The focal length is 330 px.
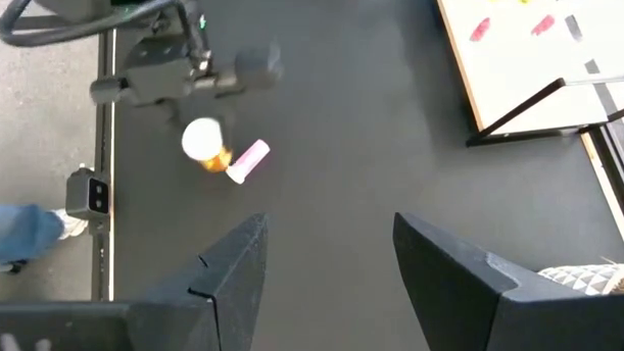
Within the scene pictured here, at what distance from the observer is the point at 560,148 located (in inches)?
20.45

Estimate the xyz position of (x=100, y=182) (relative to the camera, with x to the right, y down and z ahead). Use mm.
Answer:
(-262, 8, 406)

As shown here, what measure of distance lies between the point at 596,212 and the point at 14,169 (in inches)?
66.66

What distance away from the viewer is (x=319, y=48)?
0.529 meters

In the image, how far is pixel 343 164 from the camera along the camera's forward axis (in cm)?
47.6

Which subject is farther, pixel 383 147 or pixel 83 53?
pixel 83 53

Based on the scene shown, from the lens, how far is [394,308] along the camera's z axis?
0.427 metres

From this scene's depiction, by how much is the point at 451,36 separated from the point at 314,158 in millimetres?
286

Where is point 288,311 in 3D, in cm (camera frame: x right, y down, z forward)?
(-2.9, 16.9, 41.3)

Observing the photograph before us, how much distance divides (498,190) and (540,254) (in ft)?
0.337

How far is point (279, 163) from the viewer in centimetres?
46.7

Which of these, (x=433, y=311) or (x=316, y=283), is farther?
(x=316, y=283)

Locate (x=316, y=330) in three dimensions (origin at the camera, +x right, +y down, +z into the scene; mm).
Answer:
(5, 190, 410)

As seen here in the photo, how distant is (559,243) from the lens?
18.67 inches

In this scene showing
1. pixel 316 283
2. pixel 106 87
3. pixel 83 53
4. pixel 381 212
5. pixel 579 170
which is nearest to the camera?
pixel 106 87

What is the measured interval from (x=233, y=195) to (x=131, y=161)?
0.482 ft

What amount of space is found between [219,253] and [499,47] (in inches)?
22.51

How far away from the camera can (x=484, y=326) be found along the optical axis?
6.3 centimetres

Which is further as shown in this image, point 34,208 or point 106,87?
point 34,208

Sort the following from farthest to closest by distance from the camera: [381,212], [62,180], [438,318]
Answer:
[62,180] → [381,212] → [438,318]

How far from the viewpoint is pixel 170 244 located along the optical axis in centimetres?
42.2

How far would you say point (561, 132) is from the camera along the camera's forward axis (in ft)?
1.704

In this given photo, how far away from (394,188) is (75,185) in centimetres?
40.3
